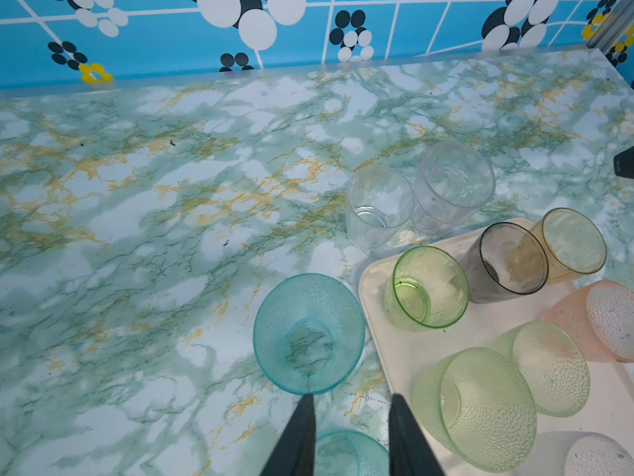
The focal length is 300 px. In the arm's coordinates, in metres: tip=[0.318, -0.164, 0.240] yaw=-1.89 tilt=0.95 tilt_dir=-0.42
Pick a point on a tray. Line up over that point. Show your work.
Tray: at (617, 414)
Going straight down, the gripper lands at: (314, 405)
Gap right in the image ≈ 0.331 m
Gap up in the image ≈ -0.012 m
Image right, in the arm's axes = (cos(yaw), sin(yaw)) = (cos(-1.89), sin(-1.89)) = (-0.314, -0.949)
Image up, in the arm's axes = (-sin(yaw), cos(yaw)) = (0.949, -0.314)
Move = gap right * image right + gap up * image up = 0.331 * (-0.314, -0.949) + (-0.012) * (0.949, -0.314) = (-0.115, -0.310) m
Target = tip + move = (0.318, -0.164) + (-0.115, -0.310) = (0.203, -0.474) m
Length of the move = sqrt((-0.115)^2 + (-0.310)^2) = 0.331 m
Lined up before moving (within 0.02 m)? 0.331 >= 0.02, so no
